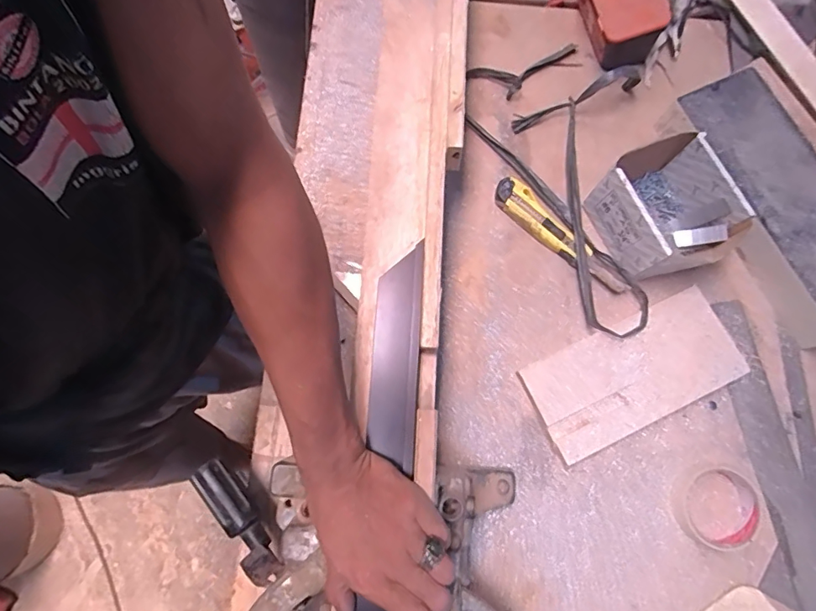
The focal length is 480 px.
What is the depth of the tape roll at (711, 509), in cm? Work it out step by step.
Edge pixels: (673, 509), (760, 509)
Physical span across the line of sight ≈ 9.5 cm
Span in pixels = 760 − 673 = 87 px
Distance = focal length × physical span ÷ span in pixels = 480 × 9.5 ÷ 87 = 52.4 cm
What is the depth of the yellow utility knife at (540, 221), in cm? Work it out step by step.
Edge pixels: (497, 184), (576, 254)
Physical span across the line of sight ≈ 13.4 cm
Span in pixels = √((576 − 497)² + (254 − 184)²) = 106 px
Distance = focal length × physical span ÷ span in pixels = 480 × 13.4 ÷ 106 = 60.7 cm
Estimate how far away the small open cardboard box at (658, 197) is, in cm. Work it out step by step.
Edge pixels: (606, 247), (727, 170)
Physical span across the line of sight ≈ 17.2 cm
Span in pixels = √((727 − 606)² + (247 − 170)²) = 143 px
Distance = focal length × physical span ÷ span in pixels = 480 × 17.2 ÷ 143 = 57.7 cm
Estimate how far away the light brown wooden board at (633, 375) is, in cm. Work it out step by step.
Edge pixels: (543, 423), (727, 330)
Physical span across the line of sight ≈ 24.2 cm
Span in pixels = √((727 − 543)² + (423 − 330)²) = 206 px
Distance = focal length × physical span ÷ span in pixels = 480 × 24.2 ÷ 206 = 56.4 cm
